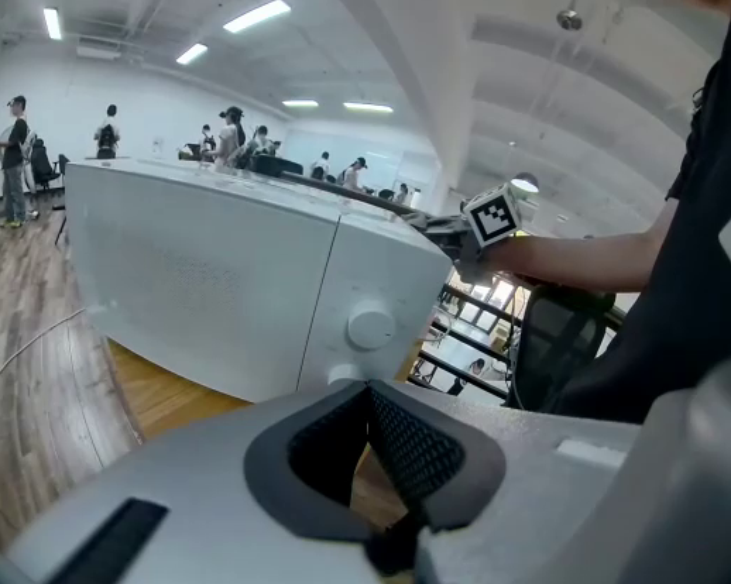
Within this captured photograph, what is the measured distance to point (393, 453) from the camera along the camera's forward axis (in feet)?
0.278

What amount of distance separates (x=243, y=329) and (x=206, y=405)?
0.466ft

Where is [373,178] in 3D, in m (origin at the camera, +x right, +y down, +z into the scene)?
(0.163, -2.427, 4.177)

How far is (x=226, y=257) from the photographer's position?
0.157 meters

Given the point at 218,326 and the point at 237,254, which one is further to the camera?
the point at 218,326

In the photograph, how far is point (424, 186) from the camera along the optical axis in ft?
13.792

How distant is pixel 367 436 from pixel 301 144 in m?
5.767

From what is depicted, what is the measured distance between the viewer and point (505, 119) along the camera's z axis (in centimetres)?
243.0

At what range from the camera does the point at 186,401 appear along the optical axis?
213 millimetres

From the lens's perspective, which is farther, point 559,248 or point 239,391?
point 559,248

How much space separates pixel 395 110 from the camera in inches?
127.28

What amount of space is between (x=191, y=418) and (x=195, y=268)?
189 millimetres

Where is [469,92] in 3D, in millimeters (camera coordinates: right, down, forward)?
(1574, -2982, 2232)

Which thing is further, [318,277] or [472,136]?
[472,136]

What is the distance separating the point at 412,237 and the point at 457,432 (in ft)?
0.528

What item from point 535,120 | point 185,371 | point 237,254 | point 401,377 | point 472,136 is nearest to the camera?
point 237,254

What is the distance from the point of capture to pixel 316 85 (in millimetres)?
3159

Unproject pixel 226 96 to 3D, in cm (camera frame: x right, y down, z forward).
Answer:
(-338.1, -459.2, 335.9)

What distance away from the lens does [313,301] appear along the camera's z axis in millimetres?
176

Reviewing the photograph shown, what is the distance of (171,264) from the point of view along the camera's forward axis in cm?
15.8

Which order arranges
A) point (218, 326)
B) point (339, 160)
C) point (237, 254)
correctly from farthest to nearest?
1. point (339, 160)
2. point (218, 326)
3. point (237, 254)

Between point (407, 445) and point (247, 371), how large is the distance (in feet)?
0.664

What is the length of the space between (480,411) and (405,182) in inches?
189.52
